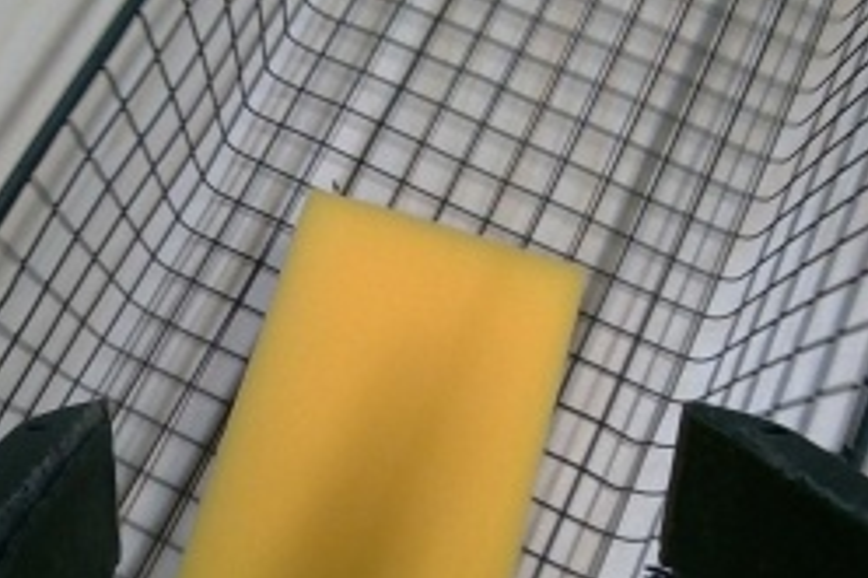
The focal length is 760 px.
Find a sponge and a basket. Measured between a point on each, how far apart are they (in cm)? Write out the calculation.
Sponge: pixel (379, 453), depth: about 16.1 cm
Basket: pixel (789, 204), depth: about 21.4 cm
Difference across the image: about 13.7 cm
Depth difference = 21.4 - 16.1 = 5.3 cm
Total distance = sqrt(difference across the image^2 + depth difference^2) = sqrt(13.7^2 + 5.3^2) = 14.7 cm
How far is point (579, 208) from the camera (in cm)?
21.2
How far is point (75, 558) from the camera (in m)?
0.083
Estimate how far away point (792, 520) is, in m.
0.076
